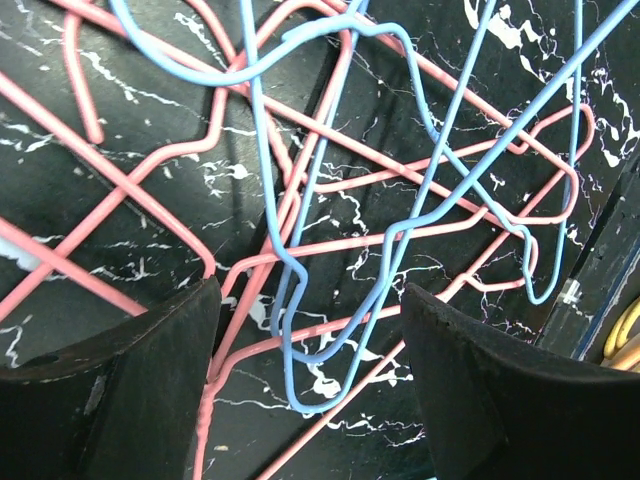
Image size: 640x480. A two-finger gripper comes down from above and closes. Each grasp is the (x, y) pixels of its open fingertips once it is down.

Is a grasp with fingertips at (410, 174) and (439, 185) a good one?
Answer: Yes

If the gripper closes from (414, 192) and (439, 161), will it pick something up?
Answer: No

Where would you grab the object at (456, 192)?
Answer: [[376, 177], [442, 229]]

